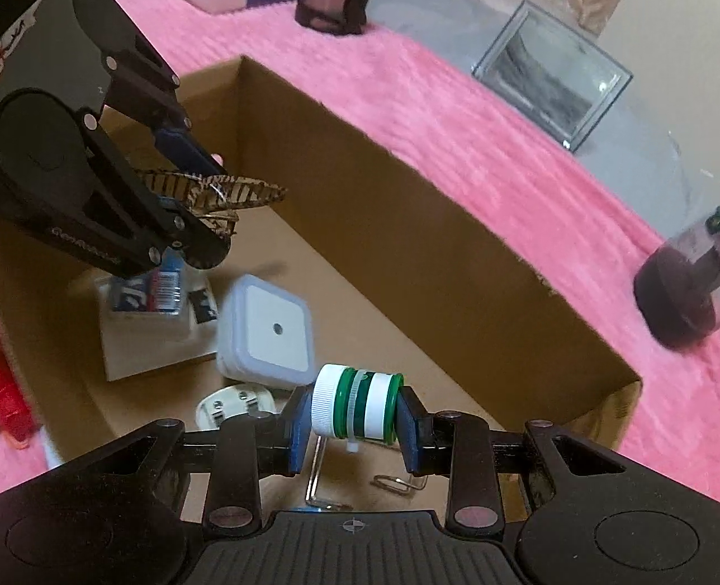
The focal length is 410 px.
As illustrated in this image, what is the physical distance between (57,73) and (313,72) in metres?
0.437

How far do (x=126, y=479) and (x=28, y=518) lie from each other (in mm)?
21

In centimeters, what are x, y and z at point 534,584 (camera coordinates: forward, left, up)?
(4.2, -2.3, -3.9)

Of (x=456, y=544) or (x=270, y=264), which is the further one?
(x=270, y=264)

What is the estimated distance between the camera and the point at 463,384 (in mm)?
296

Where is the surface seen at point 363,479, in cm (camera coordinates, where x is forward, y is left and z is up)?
(25.4, -0.3, -12.2)

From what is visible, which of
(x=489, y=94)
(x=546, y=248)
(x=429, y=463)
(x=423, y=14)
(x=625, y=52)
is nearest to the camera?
(x=429, y=463)

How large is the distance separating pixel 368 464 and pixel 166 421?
0.651 feet

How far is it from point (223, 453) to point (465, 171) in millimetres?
422

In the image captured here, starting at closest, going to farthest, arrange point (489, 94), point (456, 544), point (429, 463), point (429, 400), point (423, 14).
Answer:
point (456, 544)
point (429, 463)
point (429, 400)
point (489, 94)
point (423, 14)

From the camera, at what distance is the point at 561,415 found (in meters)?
0.235

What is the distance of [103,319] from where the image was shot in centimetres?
26.1

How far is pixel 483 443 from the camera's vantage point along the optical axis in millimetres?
83

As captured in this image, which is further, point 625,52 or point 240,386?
point 625,52

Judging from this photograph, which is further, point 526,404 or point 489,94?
point 489,94

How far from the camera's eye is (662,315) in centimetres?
38.9

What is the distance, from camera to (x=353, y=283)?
0.328 m

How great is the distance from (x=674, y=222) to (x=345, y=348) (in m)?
0.660

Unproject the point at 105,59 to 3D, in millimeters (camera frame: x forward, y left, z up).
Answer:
(138, 111, 103)

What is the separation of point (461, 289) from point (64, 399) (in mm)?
230

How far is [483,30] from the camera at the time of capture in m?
0.802

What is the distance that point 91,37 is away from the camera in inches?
5.10
